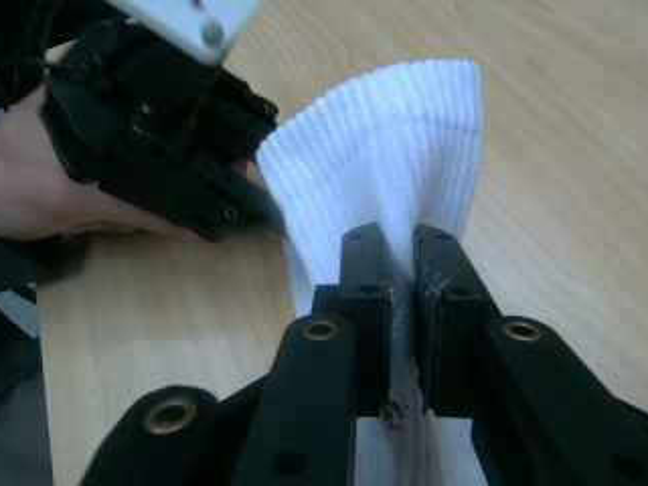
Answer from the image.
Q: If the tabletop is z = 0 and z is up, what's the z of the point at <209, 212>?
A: 68 mm
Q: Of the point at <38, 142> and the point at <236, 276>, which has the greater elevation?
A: The point at <38, 142>
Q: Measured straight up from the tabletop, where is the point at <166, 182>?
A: 84 mm
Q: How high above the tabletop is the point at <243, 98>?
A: 74 mm
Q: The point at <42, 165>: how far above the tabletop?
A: 80 mm
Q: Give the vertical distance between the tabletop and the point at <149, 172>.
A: 89 mm
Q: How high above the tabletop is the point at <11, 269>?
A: 23 mm
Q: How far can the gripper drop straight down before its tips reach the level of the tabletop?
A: 103 mm
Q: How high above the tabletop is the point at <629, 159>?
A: 0 mm
